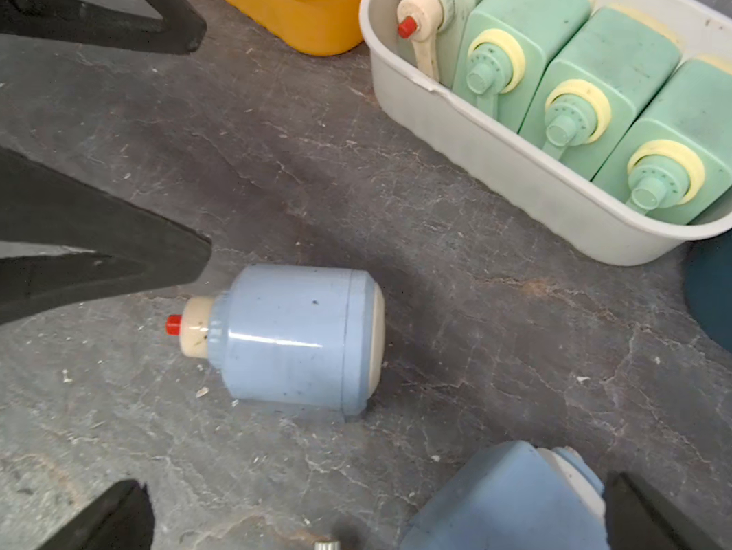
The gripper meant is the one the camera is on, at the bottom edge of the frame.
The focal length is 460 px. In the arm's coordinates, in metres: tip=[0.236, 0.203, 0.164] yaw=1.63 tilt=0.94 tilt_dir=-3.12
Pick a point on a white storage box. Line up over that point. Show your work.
White storage box: pixel (623, 238)
Spot straight below the gripper: (361, 512)
Gap right in the picture ~ 0.141 m
Gap up in the picture ~ 0.125 m
Picture right, in the arm's axes = (cos(yaw), sin(yaw)) = (cos(1.63), sin(1.63)) = (-0.059, 0.998)
Picture up, in the arm's axes = (-sin(yaw), cos(yaw)) = (-0.998, -0.059)
Move = gap right * picture right + gap up * picture up = 0.141 * (-0.059, 0.998) + 0.125 * (-0.998, -0.059) = (-0.133, 0.133) m
New position = tip + move = (0.236, 0.203) + (-0.133, 0.133) = (0.103, 0.336) m
Distance to move = sqrt((-0.133)**2 + 0.133**2) = 0.188 m
Lined up to begin with (within 0.02 m)? 0.188 >= 0.02, so no
